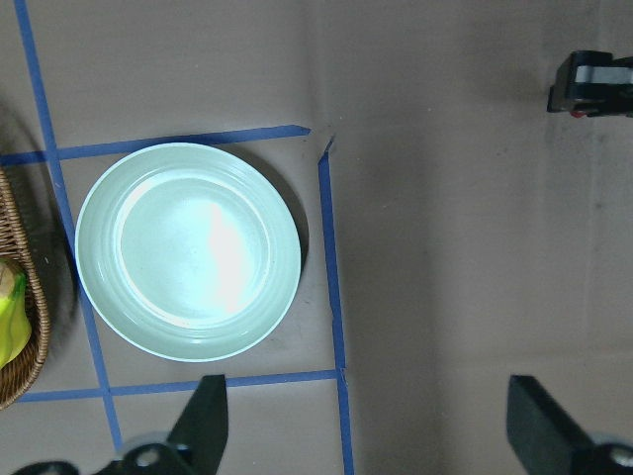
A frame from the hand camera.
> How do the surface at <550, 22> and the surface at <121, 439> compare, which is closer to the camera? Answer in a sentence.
Of the surface at <550, 22> and the surface at <121, 439>, nearest the camera position is the surface at <550, 22>.
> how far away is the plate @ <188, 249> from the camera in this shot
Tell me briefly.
The depth of the plate @ <188, 249> is 42.2 cm.
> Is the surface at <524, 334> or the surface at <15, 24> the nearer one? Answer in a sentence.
Between the surface at <524, 334> and the surface at <15, 24>, the lens is nearest to the surface at <15, 24>.
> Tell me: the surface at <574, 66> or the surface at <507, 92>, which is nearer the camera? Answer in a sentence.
Of the surface at <574, 66> and the surface at <507, 92>, the lower depth value goes to the surface at <574, 66>.
